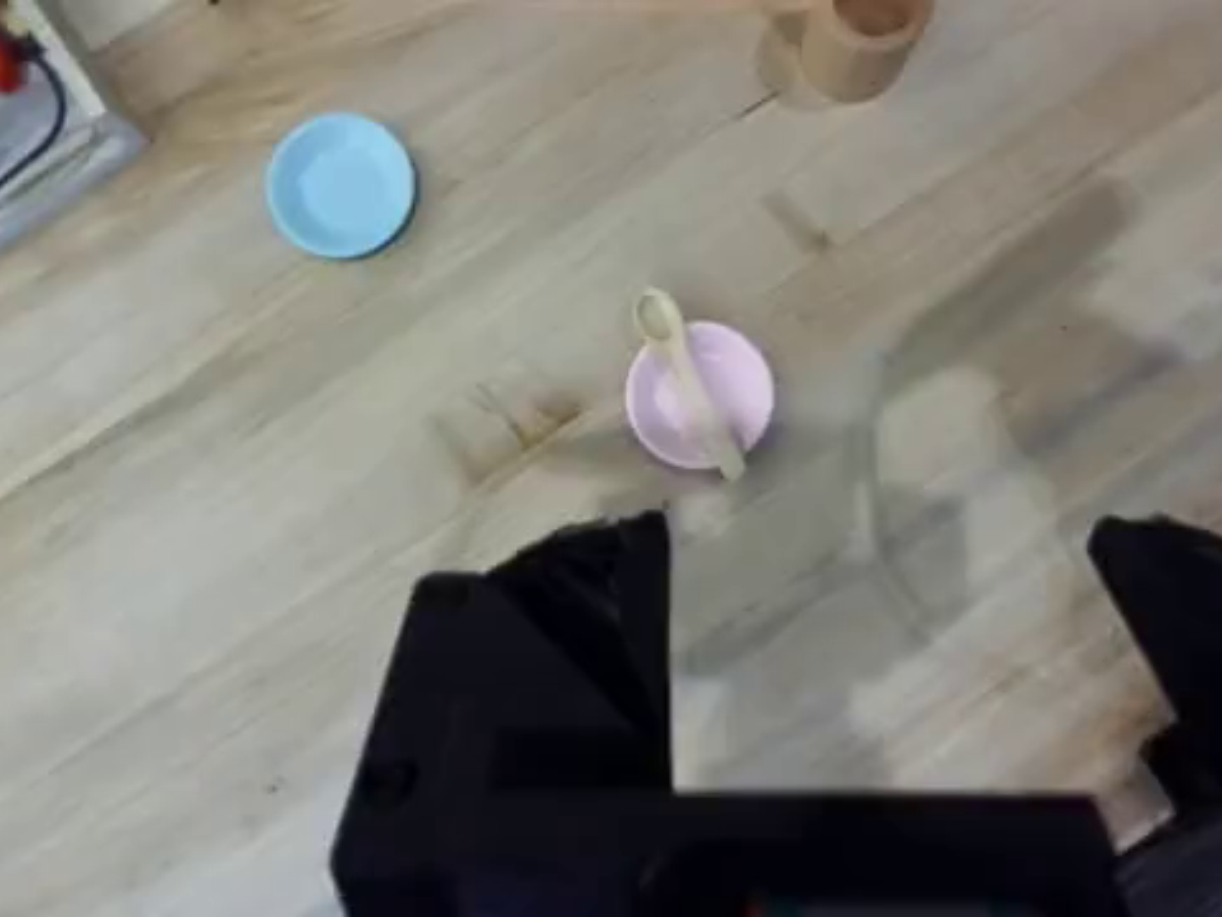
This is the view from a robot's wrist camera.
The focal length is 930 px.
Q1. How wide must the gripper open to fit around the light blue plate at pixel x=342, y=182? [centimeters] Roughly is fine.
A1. 8 cm.

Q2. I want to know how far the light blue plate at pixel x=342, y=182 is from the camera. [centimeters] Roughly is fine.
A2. 51 cm.

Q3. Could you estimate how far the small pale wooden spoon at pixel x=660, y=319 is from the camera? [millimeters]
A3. 504 mm.

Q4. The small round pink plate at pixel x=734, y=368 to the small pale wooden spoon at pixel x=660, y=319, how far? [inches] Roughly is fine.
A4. 2 in.

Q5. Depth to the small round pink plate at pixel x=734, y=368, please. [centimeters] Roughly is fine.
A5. 50 cm.

